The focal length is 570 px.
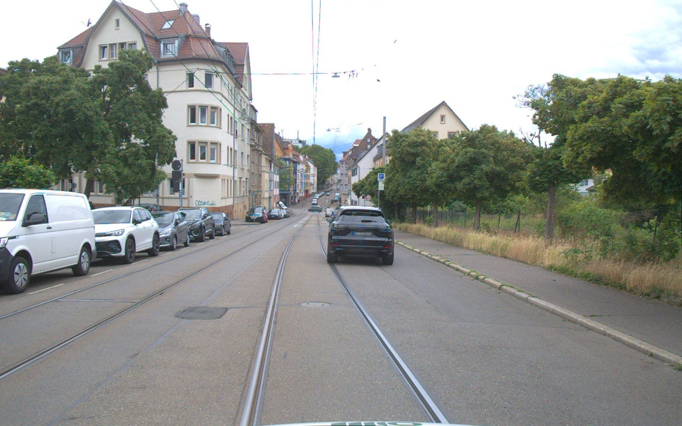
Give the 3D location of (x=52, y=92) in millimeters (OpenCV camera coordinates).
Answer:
(-13168, -5013, 25696)

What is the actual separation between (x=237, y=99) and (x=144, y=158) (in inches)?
1595

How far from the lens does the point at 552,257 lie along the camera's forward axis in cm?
1621

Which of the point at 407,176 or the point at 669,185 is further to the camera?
the point at 407,176

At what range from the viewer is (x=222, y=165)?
188 ft

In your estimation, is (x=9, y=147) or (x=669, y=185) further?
(x=9, y=147)

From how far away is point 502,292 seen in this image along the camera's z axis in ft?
40.1

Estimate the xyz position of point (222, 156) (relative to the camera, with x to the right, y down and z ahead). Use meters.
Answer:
(-12.39, -5.08, 57.16)

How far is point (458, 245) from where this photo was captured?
2564 centimetres

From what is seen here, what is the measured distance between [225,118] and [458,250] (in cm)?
4129

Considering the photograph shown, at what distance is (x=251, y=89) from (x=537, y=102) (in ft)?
210

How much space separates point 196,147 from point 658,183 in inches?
1913

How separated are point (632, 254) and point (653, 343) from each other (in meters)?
7.21

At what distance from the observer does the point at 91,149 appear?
29085 mm

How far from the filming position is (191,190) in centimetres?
5475

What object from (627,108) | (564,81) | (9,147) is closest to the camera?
(627,108)

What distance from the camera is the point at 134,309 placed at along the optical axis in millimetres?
8933

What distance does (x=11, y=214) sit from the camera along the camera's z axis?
11.0 meters

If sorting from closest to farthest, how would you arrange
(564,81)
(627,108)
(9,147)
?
(627,108) → (564,81) → (9,147)

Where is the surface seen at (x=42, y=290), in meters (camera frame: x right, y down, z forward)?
(-6.03, 1.53, 11.36)

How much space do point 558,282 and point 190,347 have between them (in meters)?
9.43

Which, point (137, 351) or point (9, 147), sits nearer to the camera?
point (137, 351)

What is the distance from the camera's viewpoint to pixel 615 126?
1079 cm
